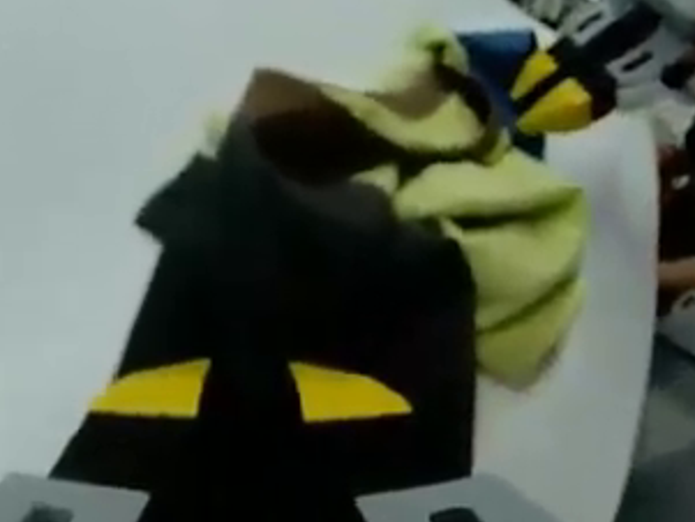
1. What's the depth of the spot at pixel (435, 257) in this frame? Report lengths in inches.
6.0 inches
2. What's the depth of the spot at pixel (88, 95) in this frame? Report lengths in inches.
7.6 inches
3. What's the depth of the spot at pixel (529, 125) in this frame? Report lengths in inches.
10.8 inches
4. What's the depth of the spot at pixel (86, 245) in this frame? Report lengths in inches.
6.0 inches
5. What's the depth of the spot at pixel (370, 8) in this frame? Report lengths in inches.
16.0 inches
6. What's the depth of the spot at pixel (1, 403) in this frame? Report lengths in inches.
4.3 inches
